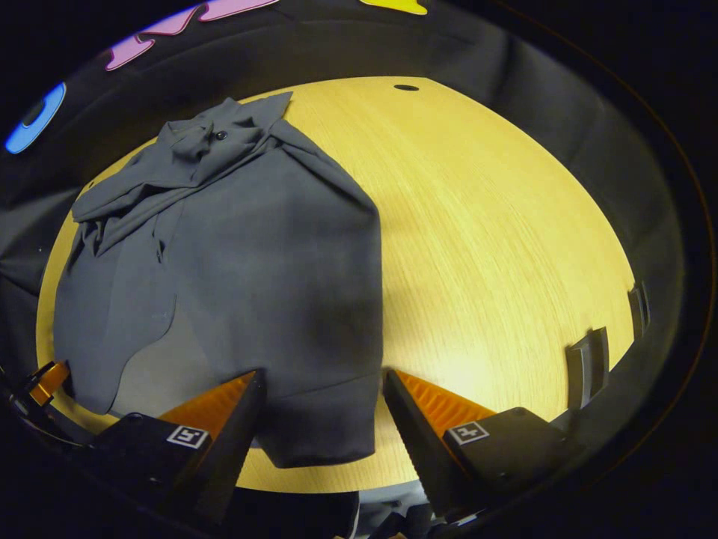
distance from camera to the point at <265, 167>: 23 centimeters
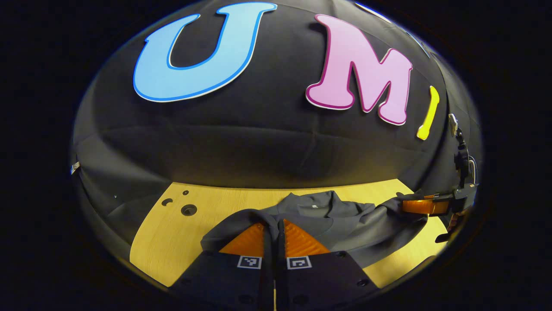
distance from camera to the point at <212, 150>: 31 centimeters
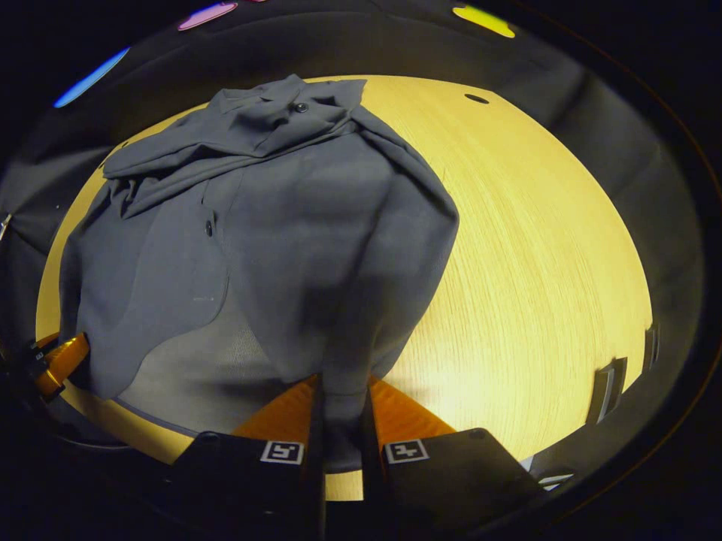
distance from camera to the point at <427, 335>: 15 centimeters
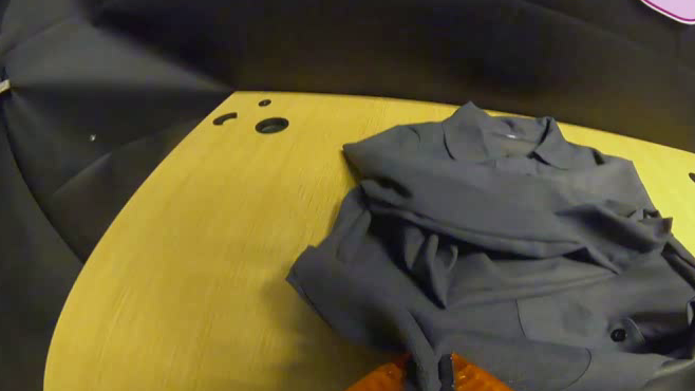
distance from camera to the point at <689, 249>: 28 centimeters
